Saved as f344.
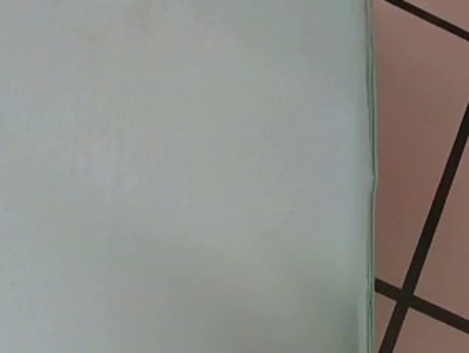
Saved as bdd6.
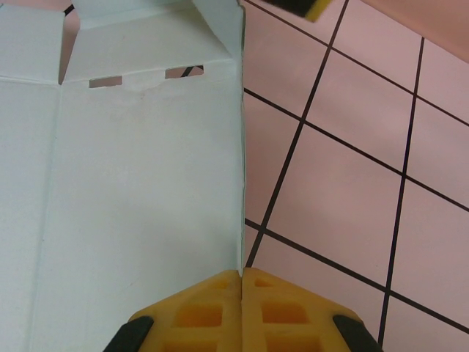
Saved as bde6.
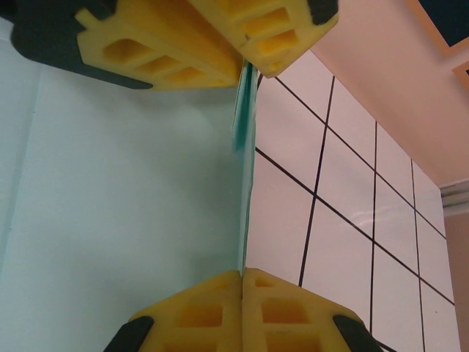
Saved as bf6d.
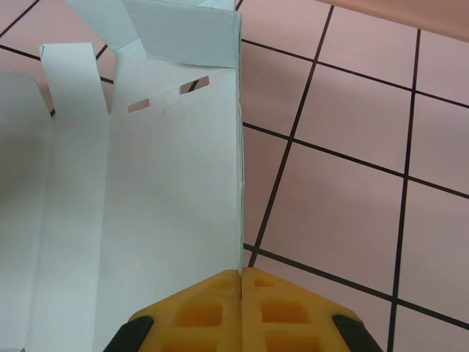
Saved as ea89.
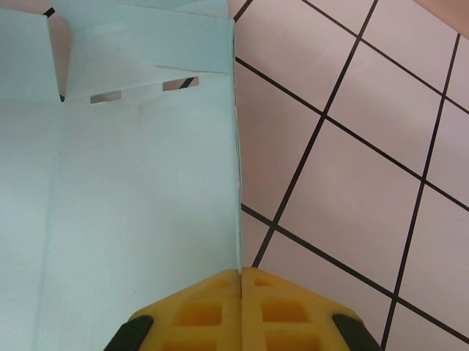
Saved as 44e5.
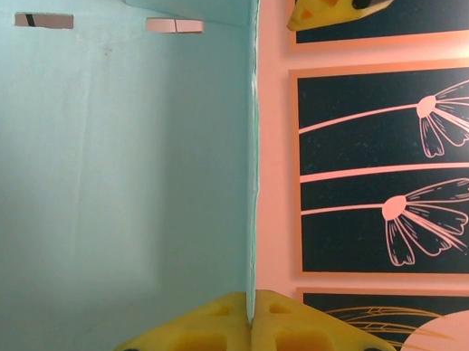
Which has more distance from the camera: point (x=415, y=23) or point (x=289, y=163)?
Point (x=289, y=163).
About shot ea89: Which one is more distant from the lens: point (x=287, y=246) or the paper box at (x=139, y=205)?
Point (x=287, y=246).
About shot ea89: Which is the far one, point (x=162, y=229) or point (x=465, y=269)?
Point (x=465, y=269).
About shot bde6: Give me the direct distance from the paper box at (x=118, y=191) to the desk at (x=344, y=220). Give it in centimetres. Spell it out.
Twenty-three centimetres.
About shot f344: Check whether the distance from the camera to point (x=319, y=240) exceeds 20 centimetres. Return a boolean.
False
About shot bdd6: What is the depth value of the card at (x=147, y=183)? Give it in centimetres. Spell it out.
Fourteen centimetres.
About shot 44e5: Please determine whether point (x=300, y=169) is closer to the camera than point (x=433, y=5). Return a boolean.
False
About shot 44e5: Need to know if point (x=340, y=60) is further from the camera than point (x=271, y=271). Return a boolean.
False
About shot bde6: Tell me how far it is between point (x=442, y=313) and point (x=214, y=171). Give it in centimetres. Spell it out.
Thirty-six centimetres.
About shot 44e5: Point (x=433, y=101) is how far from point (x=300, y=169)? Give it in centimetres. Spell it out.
Nineteen centimetres.
